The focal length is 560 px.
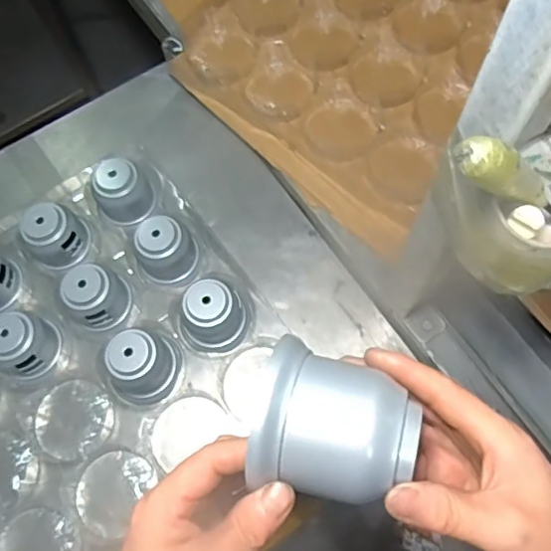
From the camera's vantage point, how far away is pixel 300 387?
11.71 inches

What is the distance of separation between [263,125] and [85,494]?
537mm

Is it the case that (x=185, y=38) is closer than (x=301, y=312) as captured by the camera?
No

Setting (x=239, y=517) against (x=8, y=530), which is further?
(x=8, y=530)

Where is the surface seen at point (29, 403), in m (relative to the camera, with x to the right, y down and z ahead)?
(-0.312, 0.162, 0.709)

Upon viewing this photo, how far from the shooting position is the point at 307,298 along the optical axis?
0.758 meters

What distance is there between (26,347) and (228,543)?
0.483 meters

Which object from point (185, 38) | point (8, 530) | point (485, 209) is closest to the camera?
point (485, 209)

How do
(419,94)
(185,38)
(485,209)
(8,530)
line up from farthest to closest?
(185,38) → (419,94) → (8,530) → (485,209)

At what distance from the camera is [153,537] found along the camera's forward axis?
0.889ft

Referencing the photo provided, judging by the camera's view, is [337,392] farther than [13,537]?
No

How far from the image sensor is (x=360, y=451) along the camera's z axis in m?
0.286

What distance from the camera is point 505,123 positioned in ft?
1.073

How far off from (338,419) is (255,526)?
0.067 metres

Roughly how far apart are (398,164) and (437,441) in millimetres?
492

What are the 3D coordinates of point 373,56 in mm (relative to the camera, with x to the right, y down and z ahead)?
(145, -324, 828)

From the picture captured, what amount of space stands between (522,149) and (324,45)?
54.9 cm

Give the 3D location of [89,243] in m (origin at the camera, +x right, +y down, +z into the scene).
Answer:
(-0.255, -0.044, 0.766)

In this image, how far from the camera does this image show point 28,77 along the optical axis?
1.687m

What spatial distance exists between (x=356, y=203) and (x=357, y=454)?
1.678 ft

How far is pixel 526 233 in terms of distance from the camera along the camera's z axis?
335 millimetres

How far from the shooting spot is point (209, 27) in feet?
2.811

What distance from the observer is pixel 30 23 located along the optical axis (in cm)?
164.3
